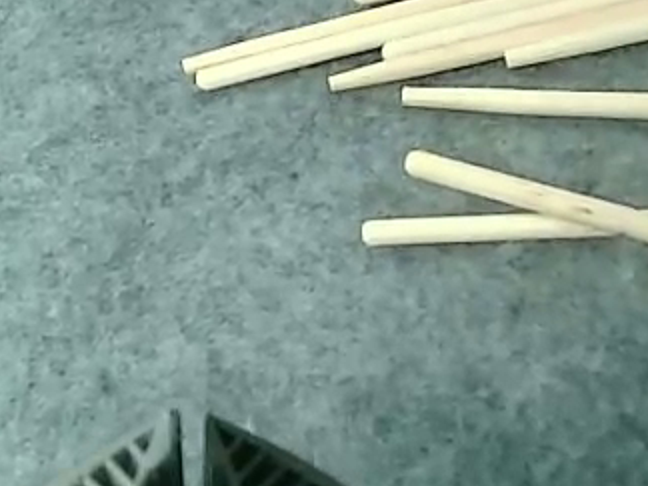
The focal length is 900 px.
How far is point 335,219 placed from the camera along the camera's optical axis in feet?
0.665

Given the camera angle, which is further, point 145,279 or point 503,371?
point 145,279

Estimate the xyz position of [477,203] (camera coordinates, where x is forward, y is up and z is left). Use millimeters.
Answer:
(196, 9, -33)

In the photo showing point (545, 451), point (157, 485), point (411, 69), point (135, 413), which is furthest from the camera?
point (411, 69)

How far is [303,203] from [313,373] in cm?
4.2

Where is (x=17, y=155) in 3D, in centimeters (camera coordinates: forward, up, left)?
(23.3, 2.3, 8.0)

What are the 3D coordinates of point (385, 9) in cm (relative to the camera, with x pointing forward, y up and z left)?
(22.4, 5.7, -1.5)

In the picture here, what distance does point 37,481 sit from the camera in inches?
7.36

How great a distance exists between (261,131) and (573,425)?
100mm

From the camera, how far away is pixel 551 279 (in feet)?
0.606

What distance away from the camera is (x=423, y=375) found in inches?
7.11

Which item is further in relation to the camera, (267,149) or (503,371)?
(267,149)

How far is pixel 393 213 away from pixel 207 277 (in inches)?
1.73

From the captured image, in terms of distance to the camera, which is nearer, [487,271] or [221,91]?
[487,271]

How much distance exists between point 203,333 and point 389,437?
0.048 m

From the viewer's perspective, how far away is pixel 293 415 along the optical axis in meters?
0.182

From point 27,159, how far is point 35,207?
16 millimetres

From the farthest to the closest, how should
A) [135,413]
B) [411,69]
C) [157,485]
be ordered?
[411,69]
[135,413]
[157,485]

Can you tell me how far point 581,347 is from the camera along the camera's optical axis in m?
0.177

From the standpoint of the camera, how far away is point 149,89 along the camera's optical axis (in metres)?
0.234

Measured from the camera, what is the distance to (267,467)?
0.374ft

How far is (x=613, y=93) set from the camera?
0.200 meters

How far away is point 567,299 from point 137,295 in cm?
9.4
